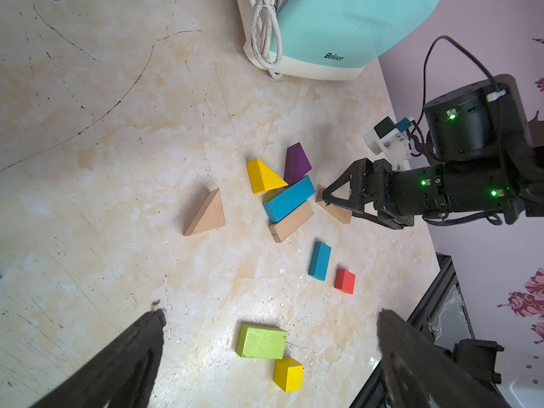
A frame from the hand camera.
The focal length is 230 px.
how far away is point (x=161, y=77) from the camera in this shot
It's about 257 mm away.
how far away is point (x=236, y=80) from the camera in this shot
It's about 318 mm away.
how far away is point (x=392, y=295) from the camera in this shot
It's about 478 mm away.
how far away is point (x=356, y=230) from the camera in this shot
It's about 435 mm away.
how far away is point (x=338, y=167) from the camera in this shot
It's about 428 mm away.
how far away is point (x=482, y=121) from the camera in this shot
It's about 223 mm away.
